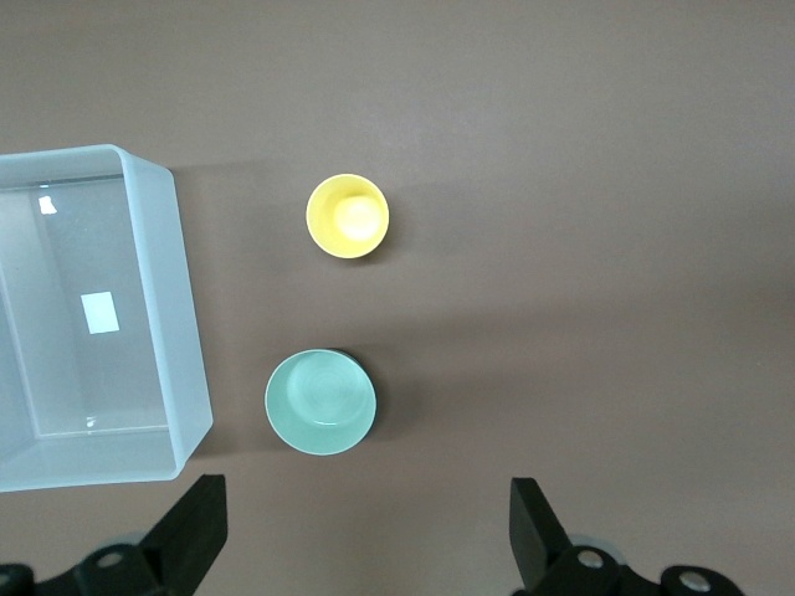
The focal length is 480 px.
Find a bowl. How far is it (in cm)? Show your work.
Position in the image: (318, 394)
Edges: (265, 402), (375, 402)
Size in pixels = 375 − 265 = 110 px
Real size ≈ 12.3 cm
Distance from the camera = focal length × real size ÷ size in pixels = 480 × 12.3 ÷ 110 = 53.7 cm
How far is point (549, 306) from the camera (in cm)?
53.5
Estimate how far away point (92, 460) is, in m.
0.521
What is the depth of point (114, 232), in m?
0.534
